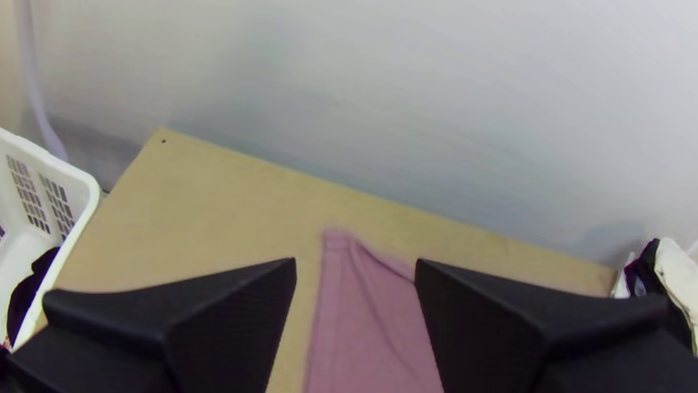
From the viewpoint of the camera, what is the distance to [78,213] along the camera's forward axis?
0.415 meters

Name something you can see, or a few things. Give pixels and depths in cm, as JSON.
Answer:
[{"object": "white basket", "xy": [92, 190], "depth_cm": 37.0}]

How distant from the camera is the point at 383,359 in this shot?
0.353 m

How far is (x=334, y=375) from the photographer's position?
327 mm

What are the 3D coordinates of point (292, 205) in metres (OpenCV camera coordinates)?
(-0.079, 0.013, 0.458)

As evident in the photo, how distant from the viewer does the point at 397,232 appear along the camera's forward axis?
48.3 cm

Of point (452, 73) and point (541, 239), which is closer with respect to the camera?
point (452, 73)

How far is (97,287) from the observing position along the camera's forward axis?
0.294 m

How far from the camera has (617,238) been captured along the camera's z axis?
65.3cm

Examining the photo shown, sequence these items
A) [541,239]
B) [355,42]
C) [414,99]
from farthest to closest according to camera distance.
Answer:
[541,239] > [414,99] > [355,42]

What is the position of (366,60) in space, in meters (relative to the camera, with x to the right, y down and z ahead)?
(0.024, -0.189, 0.433)

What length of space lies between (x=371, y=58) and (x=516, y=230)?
0.489m

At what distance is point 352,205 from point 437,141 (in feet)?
0.575

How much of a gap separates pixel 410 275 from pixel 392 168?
207 millimetres

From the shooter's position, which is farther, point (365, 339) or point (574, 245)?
point (574, 245)

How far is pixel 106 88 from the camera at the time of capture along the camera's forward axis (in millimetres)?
488

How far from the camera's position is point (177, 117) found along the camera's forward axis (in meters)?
0.534

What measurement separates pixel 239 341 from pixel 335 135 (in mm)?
490
